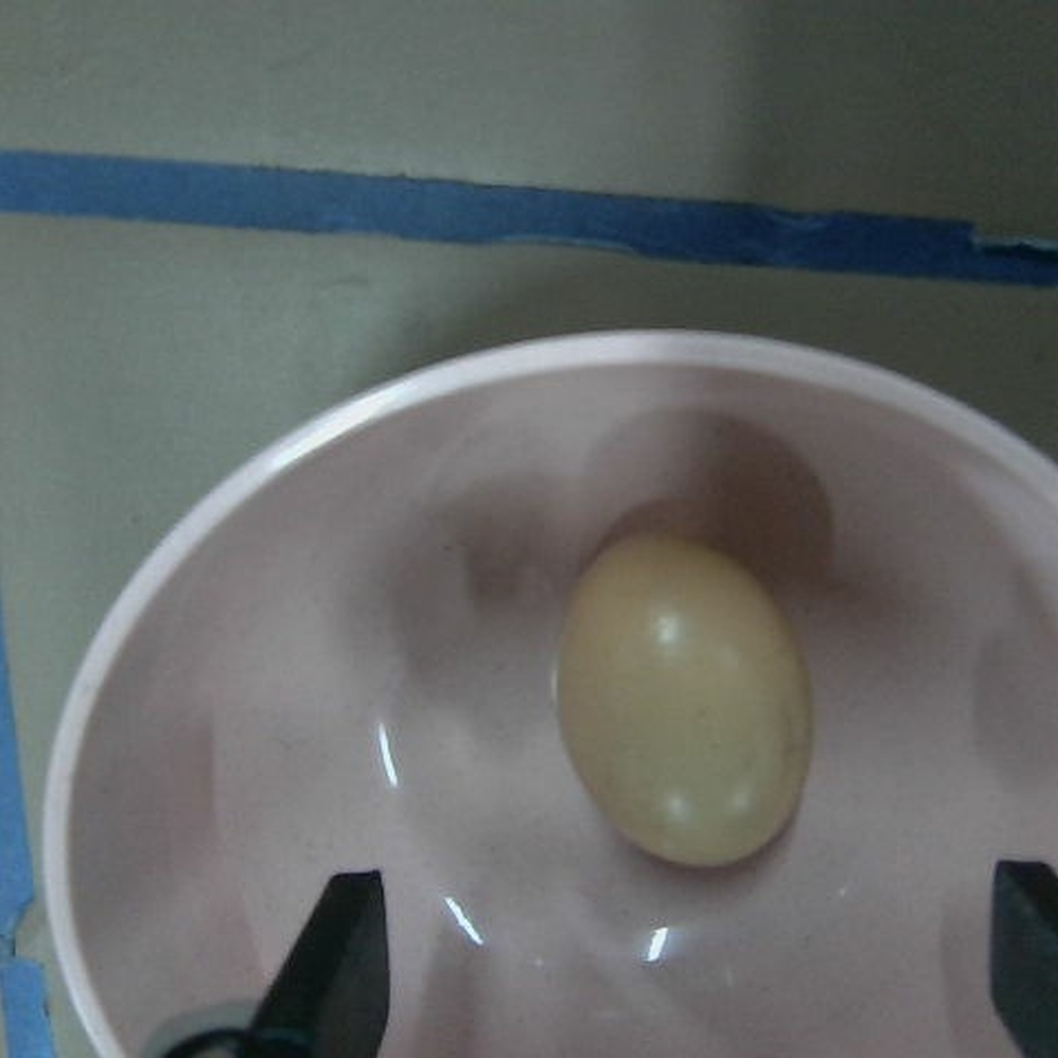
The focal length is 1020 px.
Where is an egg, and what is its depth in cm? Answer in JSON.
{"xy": [684, 699], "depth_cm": 16.0}
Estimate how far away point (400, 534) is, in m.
0.170
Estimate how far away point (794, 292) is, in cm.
17.5
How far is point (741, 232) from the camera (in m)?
0.172
